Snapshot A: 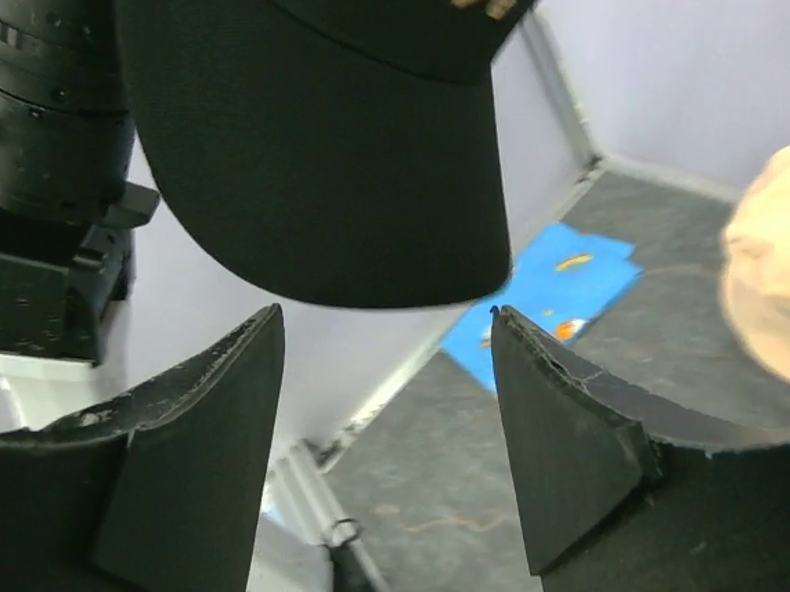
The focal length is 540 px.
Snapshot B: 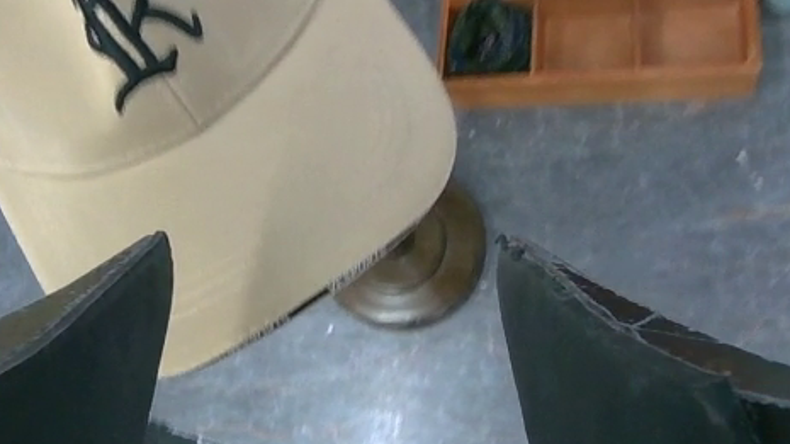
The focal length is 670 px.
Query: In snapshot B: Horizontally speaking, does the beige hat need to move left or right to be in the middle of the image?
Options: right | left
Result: right
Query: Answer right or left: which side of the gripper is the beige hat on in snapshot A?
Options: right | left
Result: right
